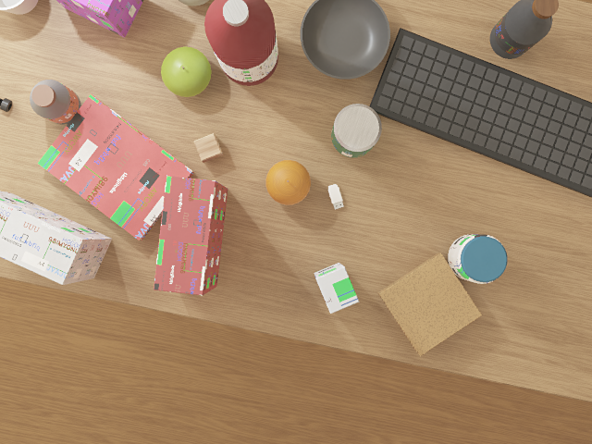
Give me the direct distance from the box at <429, 303> to point <67, 230>.
Looks like 0.52m.
Point <67, 230> is how far from the camera?
Somewhere near 1.35m.
What's the depth to the box at <429, 303>?
The box at <429, 303> sits about 1.49m away.
Can you tell me whether point <438, 218> or point <167, 195> is closer to the camera?
Pretty sure it's point <167, 195>.
How distant is point <438, 218> from the bottle at <55, 101>?
I'd say 0.58m.
Find the depth of the bottle at <55, 101>.
It's roughly 1.43m from the lens.
What's the distance to point <49, 226> from the camera position?
It's roughly 1.32m from the lens.
